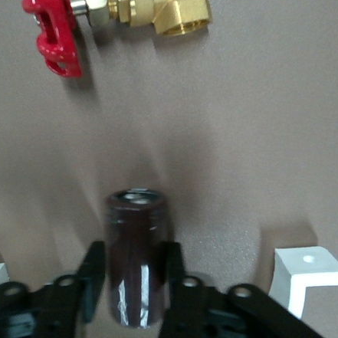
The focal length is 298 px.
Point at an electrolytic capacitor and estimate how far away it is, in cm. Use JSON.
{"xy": [135, 231], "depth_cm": 13.3}
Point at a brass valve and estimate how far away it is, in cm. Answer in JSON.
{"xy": [151, 1], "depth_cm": 11.7}
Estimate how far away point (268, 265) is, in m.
0.165
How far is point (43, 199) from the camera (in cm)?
16.1
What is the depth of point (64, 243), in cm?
16.6
